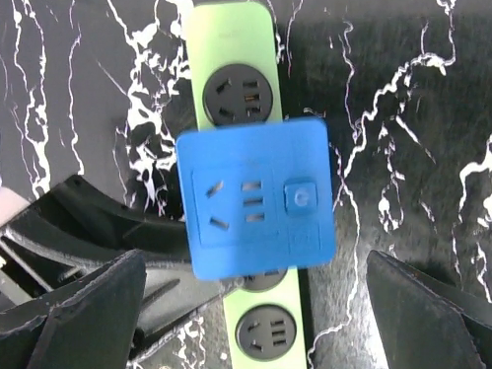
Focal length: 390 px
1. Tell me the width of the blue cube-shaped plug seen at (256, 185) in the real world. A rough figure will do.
I'd estimate 6 cm.
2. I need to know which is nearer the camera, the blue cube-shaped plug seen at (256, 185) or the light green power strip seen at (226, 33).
Looks like the blue cube-shaped plug.
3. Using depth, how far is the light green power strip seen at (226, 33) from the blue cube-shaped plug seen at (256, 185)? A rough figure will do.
The distance is about 9 cm.
